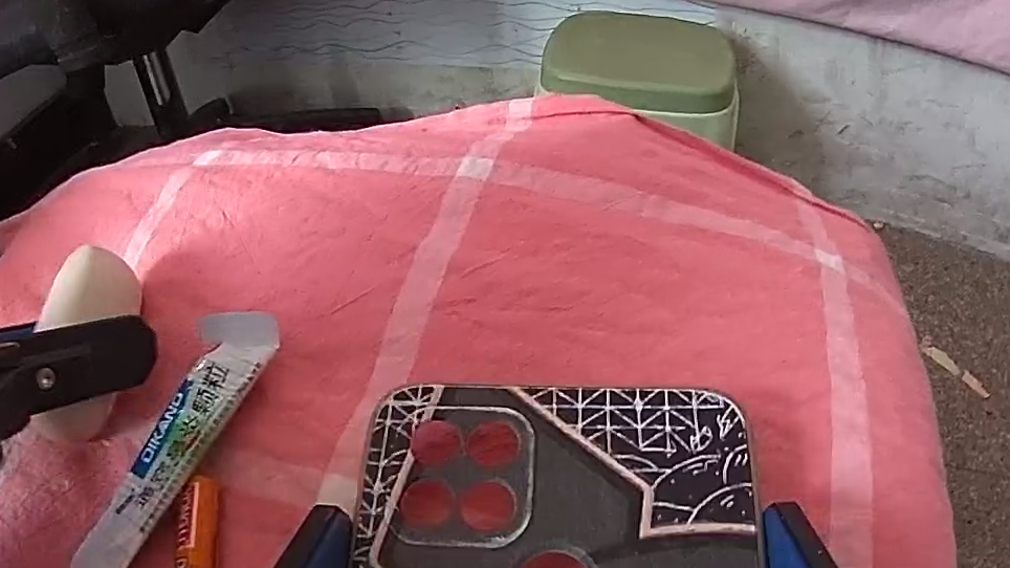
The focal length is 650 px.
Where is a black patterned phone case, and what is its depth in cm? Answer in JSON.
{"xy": [560, 512], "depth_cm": 11.1}
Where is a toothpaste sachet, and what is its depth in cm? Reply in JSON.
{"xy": [182, 460], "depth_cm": 12.6}
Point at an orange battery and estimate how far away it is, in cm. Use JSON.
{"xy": [193, 554], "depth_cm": 11.3}
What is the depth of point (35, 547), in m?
0.113
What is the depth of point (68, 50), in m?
0.454
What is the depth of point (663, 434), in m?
0.119
